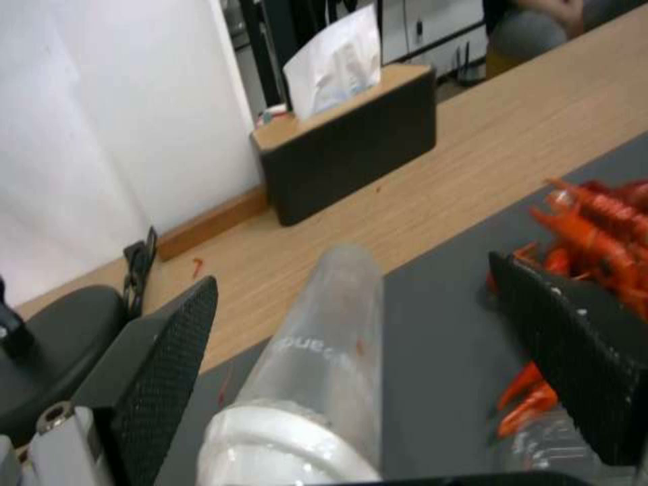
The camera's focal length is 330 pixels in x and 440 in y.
Which one is closer up, the surface at (529, 401) or the surface at (287, 196)? Answer: the surface at (529, 401)
Which one is closer up, the surface at (416, 29) or the surface at (464, 422)? Answer: the surface at (464, 422)
Which one is closer up, the surface at (441, 30) or the surface at (469, 420)? Answer: the surface at (469, 420)
Could you estimate how far the surface at (396, 47) is from the camera? Spell it out. Answer: two hundred thirty centimetres
How far is the surface at (529, 401) to the surface at (287, 196)? Spell it out. Answer: thirty-three centimetres
Say how far the surface at (416, 29) is from the surface at (469, 420). Spell it out. Answer: two hundred forty-nine centimetres
